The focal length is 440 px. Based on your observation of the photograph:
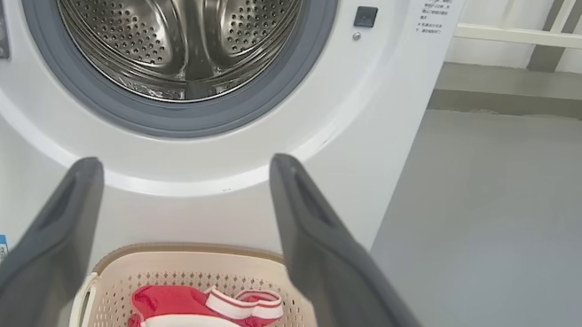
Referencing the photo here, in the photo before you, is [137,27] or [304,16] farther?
[137,27]

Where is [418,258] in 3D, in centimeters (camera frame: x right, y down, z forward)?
(23.6, 18.1, 92.0)

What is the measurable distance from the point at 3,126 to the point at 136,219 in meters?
0.213

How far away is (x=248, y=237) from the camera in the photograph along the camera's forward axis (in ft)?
2.047

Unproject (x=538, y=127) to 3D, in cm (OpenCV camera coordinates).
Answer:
(77.4, -12.1, 157.1)

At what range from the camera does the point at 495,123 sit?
153.9 centimetres

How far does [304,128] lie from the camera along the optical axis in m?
0.562

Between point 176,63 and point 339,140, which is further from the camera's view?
point 176,63

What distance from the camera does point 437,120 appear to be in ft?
4.822

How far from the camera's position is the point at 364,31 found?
0.508 m

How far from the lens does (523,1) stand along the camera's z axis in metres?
1.675

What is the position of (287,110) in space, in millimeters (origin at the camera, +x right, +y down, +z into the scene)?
(-5, -65, 545)

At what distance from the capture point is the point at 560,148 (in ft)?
4.783

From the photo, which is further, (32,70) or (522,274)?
(522,274)

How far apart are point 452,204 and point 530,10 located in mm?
1017

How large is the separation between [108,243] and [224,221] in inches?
6.62

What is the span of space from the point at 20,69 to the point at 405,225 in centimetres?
81.3

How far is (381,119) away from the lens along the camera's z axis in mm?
556

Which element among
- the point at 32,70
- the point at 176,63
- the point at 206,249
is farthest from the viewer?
the point at 176,63

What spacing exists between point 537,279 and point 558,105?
36.45 inches

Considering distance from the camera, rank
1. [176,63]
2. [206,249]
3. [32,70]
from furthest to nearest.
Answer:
[176,63]
[206,249]
[32,70]

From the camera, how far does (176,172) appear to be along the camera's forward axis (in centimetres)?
56.0

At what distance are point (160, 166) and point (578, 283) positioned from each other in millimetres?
841
